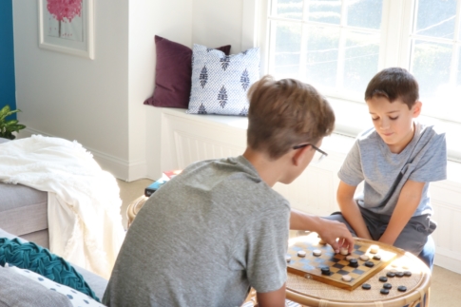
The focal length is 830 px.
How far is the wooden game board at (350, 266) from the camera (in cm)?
256.4
